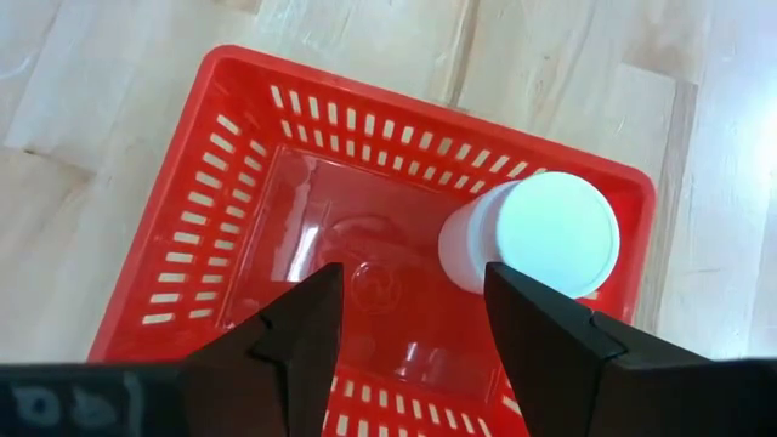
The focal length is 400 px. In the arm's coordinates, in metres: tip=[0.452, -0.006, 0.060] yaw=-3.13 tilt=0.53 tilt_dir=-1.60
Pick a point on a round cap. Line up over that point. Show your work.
Round cap: pixel (556, 223)
Going straight down, the gripper lands at: (407, 285)
Error right in the picture ≈ 0.036 m
Error up in the picture ≈ 0.017 m
Picture right, in the arm's axes = (cos(yaw), sin(yaw)) = (cos(-3.13), sin(-3.13)) = (-1.000, -0.012)
Picture up, in the arm's axes = (-sin(yaw), cos(yaw)) = (0.012, -1.000)
Move = error right * picture right + error up * picture up = 0.036 * (-1.000, -0.012) + 0.017 * (0.012, -1.000) = (-0.036, -0.017) m
Goal = tip + move = (0.452, -0.006) + (-0.036, -0.017) = (0.416, -0.023) m
Distance to move = sqrt((-0.036)^2 + (-0.017)^2) = 0.040 m
Lined up before the move (within 0.02 m)? 0.040 >= 0.02, so no
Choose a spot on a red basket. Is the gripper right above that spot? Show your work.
Red basket: pixel (322, 169)
Going straight down, the gripper lands at: (407, 285)
Error right in the picture ≈ -0.036 m
Error up in the picture ≈ 0.050 m
Picture right, in the arm's axes = (cos(yaw), sin(yaw)) = (cos(-3.13), sin(-3.13)) = (-1.000, -0.012)
Picture up, in the arm's axes = (-sin(yaw), cos(yaw)) = (0.012, -1.000)
Move = error right * picture right + error up * picture up = -0.036 * (-1.000, -0.012) + 0.050 * (0.012, -1.000) = (0.037, -0.050) m
Goal = tip + move = (0.452, -0.006) + (0.037, -0.050) = (0.489, -0.056) m
Distance to move = sqrt(0.037^2 + (-0.050)^2) = 0.062 m
Lined up (within 0.02 m)? 0.062 >= 0.02, so no
